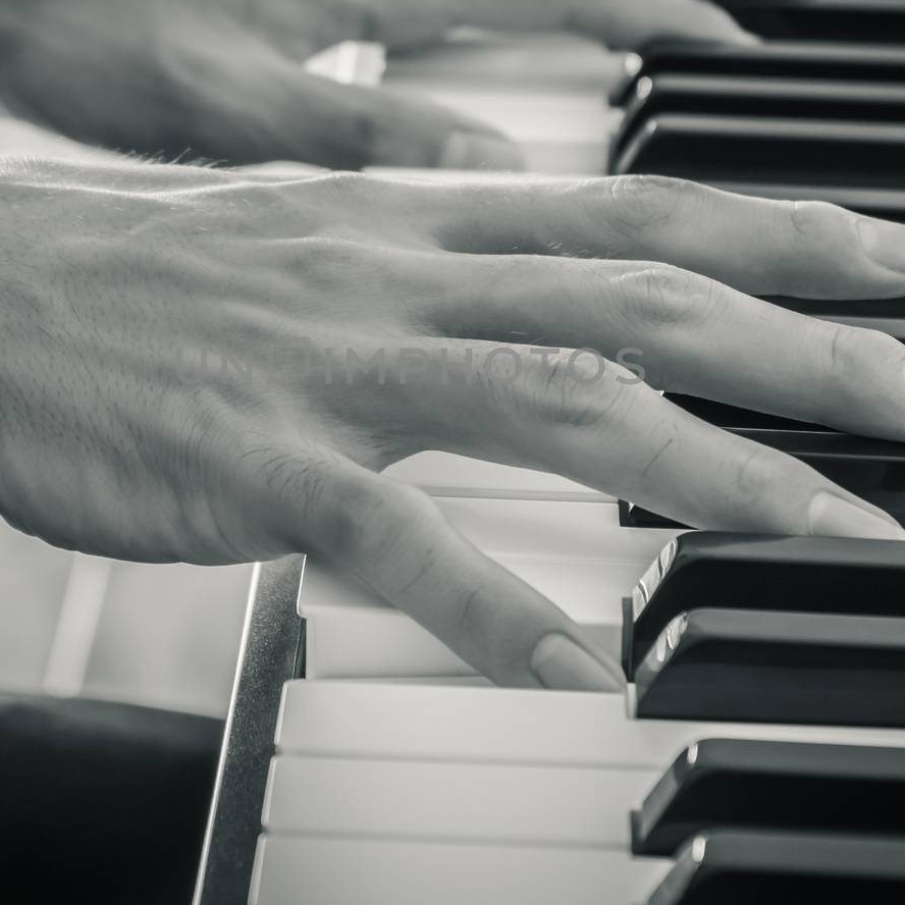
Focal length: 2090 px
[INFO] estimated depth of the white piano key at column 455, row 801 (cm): 29
